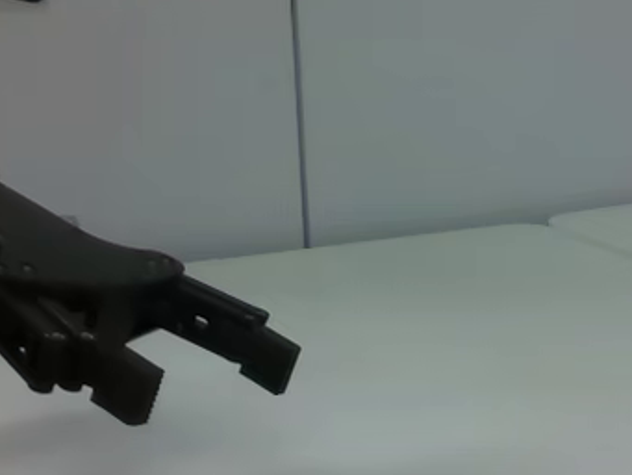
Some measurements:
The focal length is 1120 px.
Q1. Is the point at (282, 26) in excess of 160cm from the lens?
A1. no

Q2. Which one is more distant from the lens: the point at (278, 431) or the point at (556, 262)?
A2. the point at (556, 262)

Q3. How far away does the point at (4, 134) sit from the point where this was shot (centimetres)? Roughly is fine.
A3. 78cm

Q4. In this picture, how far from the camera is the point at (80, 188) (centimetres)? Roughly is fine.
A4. 81cm

